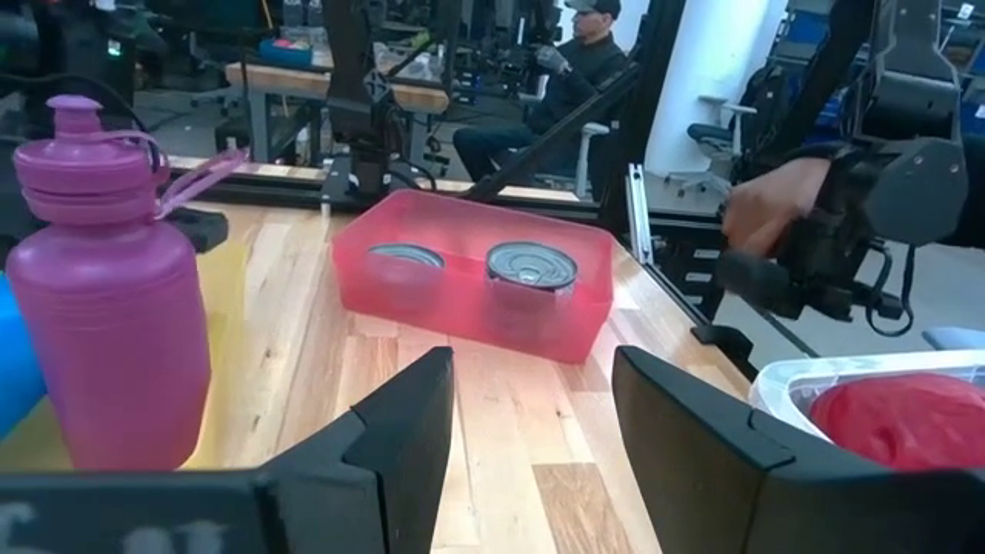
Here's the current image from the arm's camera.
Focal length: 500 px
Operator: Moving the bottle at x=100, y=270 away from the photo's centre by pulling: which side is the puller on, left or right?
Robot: left
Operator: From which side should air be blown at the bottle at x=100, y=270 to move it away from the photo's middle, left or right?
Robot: right
